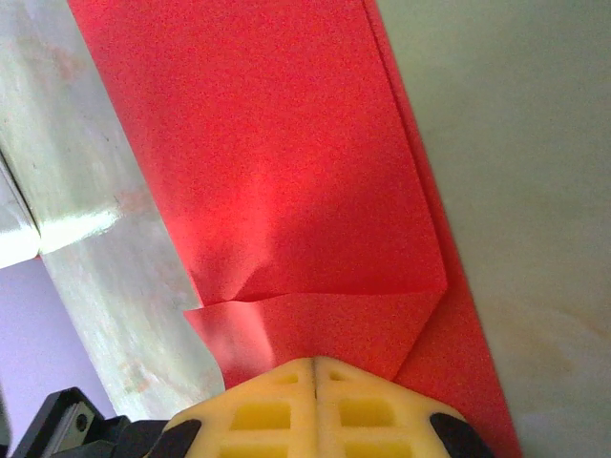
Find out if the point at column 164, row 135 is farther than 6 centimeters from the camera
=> yes
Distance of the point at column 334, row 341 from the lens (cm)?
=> 8.5 centimeters
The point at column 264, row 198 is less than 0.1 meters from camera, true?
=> yes
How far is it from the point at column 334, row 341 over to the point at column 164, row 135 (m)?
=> 0.077 meters
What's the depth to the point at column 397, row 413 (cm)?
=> 6.6 centimeters
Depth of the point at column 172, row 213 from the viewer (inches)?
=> 5.0 inches
